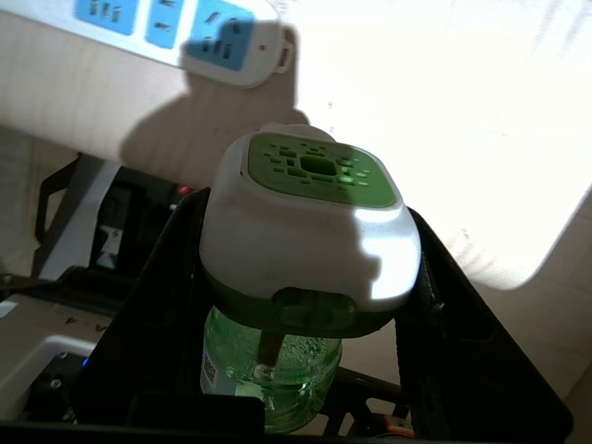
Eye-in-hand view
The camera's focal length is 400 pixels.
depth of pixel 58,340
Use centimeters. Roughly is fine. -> 34
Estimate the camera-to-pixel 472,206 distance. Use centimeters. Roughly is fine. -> 30
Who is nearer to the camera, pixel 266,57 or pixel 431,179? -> pixel 266,57
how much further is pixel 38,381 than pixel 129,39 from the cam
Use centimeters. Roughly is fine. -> 7
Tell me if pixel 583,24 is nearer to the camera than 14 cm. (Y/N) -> N
